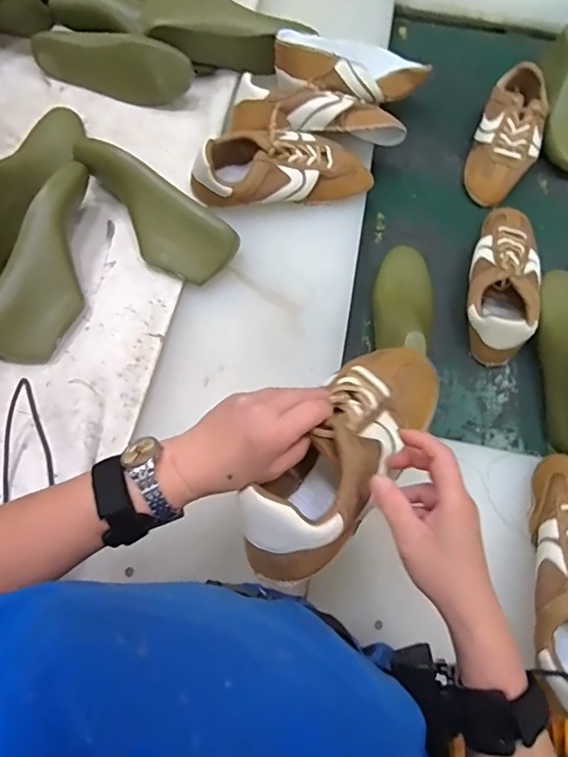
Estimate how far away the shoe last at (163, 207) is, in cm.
67.3
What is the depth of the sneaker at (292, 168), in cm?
70.4
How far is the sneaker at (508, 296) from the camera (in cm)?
71.5
